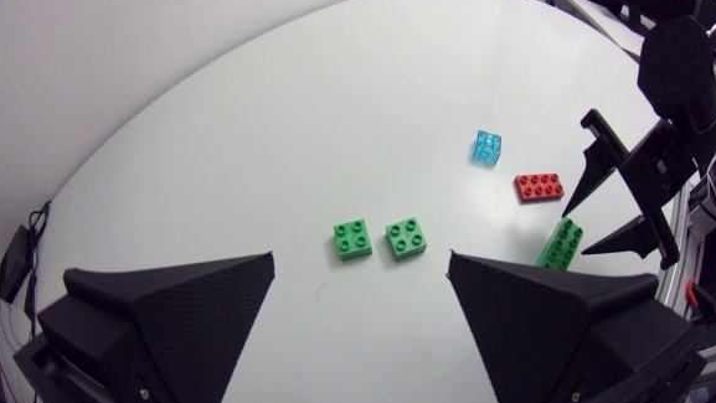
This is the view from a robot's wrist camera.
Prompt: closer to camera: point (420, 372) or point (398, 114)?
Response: Point (420, 372).

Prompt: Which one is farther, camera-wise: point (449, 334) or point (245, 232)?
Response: Point (245, 232).

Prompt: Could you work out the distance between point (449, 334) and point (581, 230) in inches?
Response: 7.2 inches.

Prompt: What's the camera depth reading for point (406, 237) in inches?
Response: 10.3 inches.

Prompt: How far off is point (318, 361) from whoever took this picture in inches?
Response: 9.0 inches.

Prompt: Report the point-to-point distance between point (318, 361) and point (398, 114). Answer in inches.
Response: 12.3 inches.

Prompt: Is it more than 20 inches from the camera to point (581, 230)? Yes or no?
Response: No.

